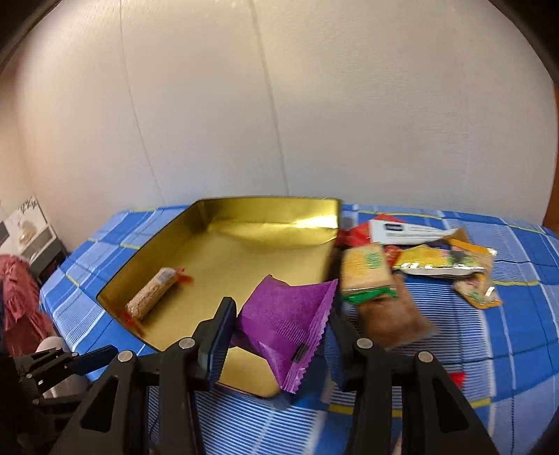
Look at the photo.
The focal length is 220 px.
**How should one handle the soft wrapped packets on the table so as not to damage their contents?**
Grip them gently, without squeezing.

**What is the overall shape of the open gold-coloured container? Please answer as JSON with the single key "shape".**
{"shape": "rectangular"}

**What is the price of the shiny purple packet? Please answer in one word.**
Unknown

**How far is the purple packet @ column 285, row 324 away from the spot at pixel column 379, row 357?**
4 centimeters

